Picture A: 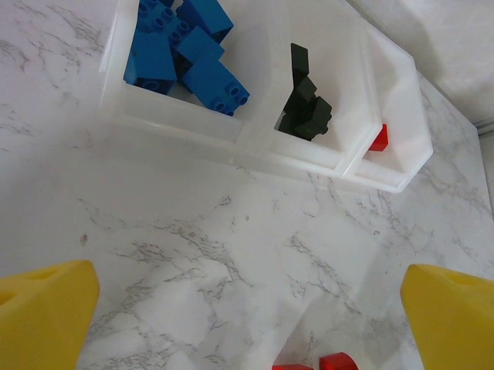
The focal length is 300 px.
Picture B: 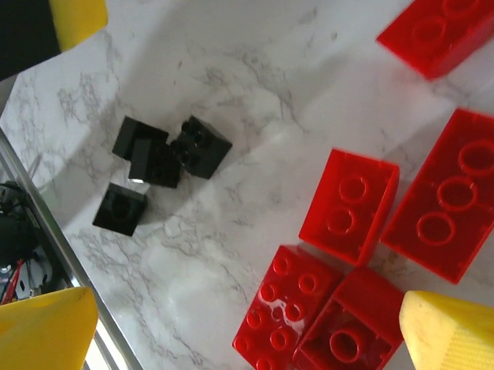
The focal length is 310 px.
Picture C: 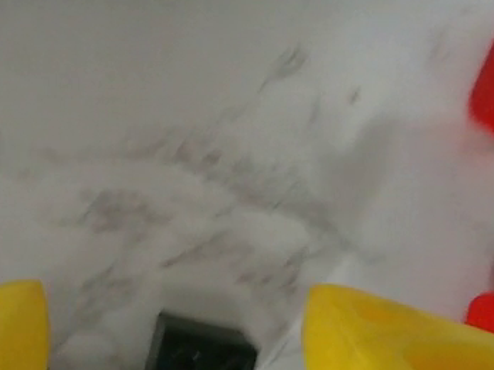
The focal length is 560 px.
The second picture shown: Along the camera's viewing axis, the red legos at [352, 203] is 14.4 centimeters out.
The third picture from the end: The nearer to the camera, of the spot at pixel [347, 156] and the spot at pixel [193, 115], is the spot at pixel [193, 115].
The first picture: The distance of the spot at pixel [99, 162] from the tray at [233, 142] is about 10.2 centimeters.
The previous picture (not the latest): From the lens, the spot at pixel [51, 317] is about 7.4 centimeters away.
